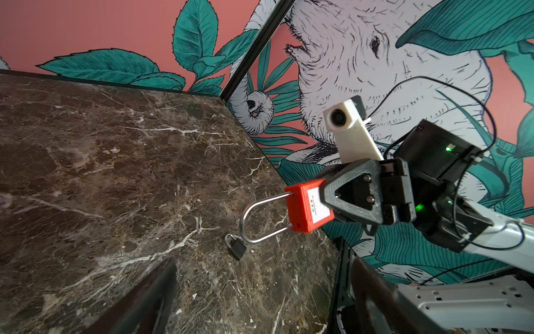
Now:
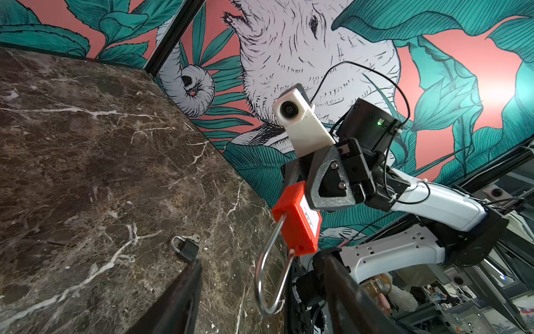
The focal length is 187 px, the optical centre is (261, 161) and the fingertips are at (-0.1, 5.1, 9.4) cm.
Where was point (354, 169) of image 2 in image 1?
[392, 189]
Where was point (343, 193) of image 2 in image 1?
[368, 207]
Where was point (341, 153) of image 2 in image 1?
[383, 171]
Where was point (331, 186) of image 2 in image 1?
[360, 198]
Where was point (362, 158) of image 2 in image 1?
[405, 180]
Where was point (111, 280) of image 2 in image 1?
[181, 256]
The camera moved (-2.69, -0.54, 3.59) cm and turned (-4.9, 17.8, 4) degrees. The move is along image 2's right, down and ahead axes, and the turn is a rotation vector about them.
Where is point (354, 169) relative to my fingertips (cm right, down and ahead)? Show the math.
Same point in image 1: (392, 189)
Lens distortion: small
Without the rotation = (392, 189) rotated by (4.9, -17.8, -4) degrees = (319, 164)
Disparity in x = 319 − 354 = -35 px
Pixels from centre = 319 − 261 = 58 px
Depth = (focal length × move right − pixels from centre × move ahead) / disparity = (187 × (-2.69) − 58 × 3.59) / (-35) = (-503.03 − 208.22) / (-35) = -711.25 / (-35) = 20.3 cm
Right of the camera = (x − centre x) × depth / focal length = (354 − 261) × 20.3 / 187 = 10.1 cm
Down from the camera = (y − centre y) × depth / focal length = (169 − 161) × 20.3 / 187 = 0.9 cm
Offset = (right, down, depth) − fingertips = (10.1, 0.9, 20.3) − (-0.1, 5.1, 9.4) = (10.2, -4.2, 10.9) cm
Is that point where the fingertips would close? no
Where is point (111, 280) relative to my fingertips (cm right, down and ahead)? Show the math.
Same point in image 1: (181, 256)
Lens distortion: small, but non-square pixels can throw off triangulation
Estimated depth ≈ 23.5 cm
Right of the camera ≈ -18.8 cm
Down from the camera ≈ 14.1 cm
Offset = (right, down, depth) − fingertips = (-18.8, 14.1, 23.5) − (-0.1, 5.1, 9.4) = (-18.7, 9.0, 14.1) cm
Is that point where the fingertips would close? no
